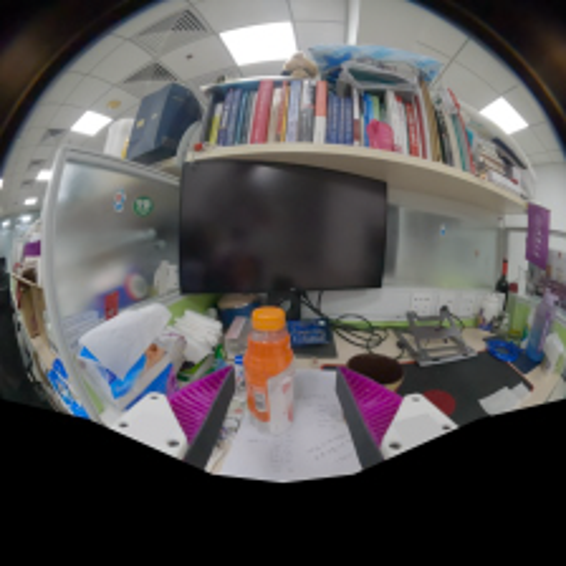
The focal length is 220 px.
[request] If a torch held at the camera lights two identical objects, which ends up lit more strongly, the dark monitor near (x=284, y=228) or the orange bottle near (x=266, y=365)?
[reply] the orange bottle
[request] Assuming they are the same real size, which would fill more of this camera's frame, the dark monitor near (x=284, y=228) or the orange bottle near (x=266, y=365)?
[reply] the orange bottle
